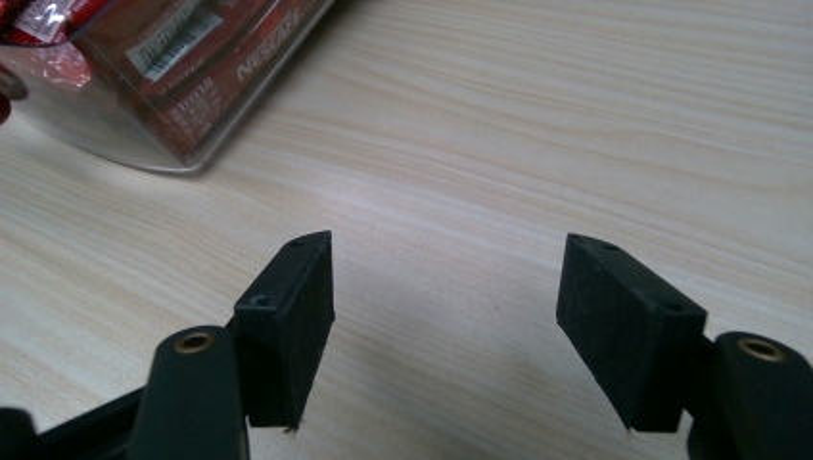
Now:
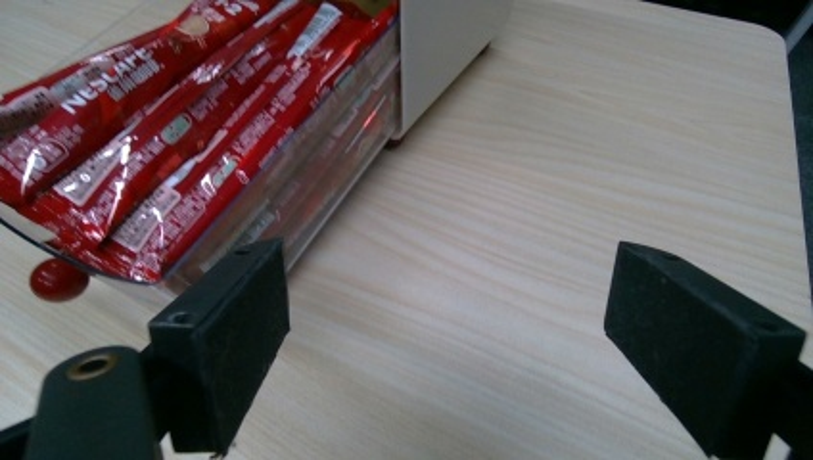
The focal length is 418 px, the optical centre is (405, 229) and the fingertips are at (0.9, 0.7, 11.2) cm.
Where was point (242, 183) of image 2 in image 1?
out of view
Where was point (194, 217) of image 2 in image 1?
out of view
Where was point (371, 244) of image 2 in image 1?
[343, 83]
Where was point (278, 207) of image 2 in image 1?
[224, 8]
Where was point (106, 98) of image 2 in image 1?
out of view
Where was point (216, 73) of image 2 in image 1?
out of view
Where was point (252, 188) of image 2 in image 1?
out of view
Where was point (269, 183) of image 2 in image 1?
out of view
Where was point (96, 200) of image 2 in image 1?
out of view
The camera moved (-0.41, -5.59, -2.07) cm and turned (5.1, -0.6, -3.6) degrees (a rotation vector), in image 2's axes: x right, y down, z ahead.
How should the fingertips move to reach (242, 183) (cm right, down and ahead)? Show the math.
Same point in image 1: out of view, so can't triangulate
Depth by eye ≈ 14.2 cm
Right of the camera = (x - centre x) × depth / focal length = (242 - 405) × 14.2 / 418 = -5.5 cm
Down from the camera = (y - centre y) × depth / focal length = (183 - 229) × 14.2 / 418 = -1.6 cm
Offset = (right, down, depth) - fingertips = (-5.5, -1.6, 14.2) - (0.9, 0.7, 11.2) = (-6.4, -2.3, 3.0) cm
Between the fingers? no
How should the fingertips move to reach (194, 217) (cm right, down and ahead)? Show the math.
Same point in image 1: out of view, so can't triangulate
Depth by eye ≈ 13.5 cm
Right of the camera = (x - centre x) × depth / focal length = (194 - 405) × 13.5 / 418 = -6.8 cm
Down from the camera = (y - centre y) × depth / focal length = (217 - 229) × 13.5 / 418 = -0.4 cm
Offset = (right, down, depth) - fingertips = (-6.8, -0.4, 13.5) - (0.9, 0.7, 11.2) = (-7.7, -1.1, 2.3) cm
Between the fingers? no
